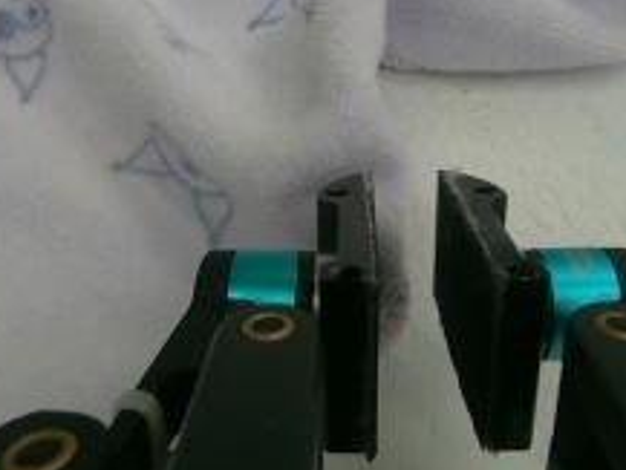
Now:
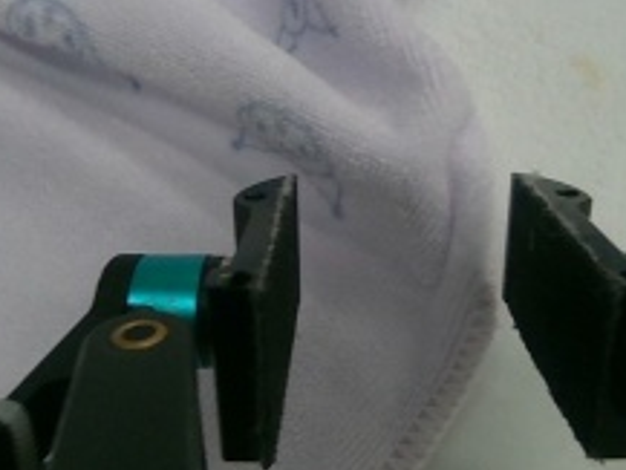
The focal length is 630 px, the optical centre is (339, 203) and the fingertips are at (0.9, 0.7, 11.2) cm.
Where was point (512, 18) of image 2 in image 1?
[595, 198]
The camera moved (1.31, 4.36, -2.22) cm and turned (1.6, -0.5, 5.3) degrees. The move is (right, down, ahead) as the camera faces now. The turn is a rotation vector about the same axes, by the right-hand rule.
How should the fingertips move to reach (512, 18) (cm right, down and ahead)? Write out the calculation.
In image 1: (595, 198)
Lens distortion: small
With the camera's turn undone = (595, 198) rotated by (-1.6, 0.5, -5.3) degrees = (601, 192)
Disparity in y = 192 - 18 = 174 px
Pixels from centre = 192 - 203 = -11 px
Depth = (focal length × move down - pixels from centre × move ahead) / disparity = (630 × 4.36 - (-11) × (-2.22)) / 174 = (2746.8 - 24.42) / 174 = 2722.38 / 174 = 15.6 cm
Right of the camera = (x - centre x) × depth / focal length = (512 - 339) × 15.6 / 630 = 4.3 cm
Down from the camera = (y - centre y) × depth / focal length = (18 - 203) × 15.6 / 630 = -4.6 cm
Offset = (right, down, depth) - fingertips = (4.3, -4.6, 15.6) - (0.9, 0.7, 11.2) = (3.4, -5.3, 4.4) cm
Between the fingers? no
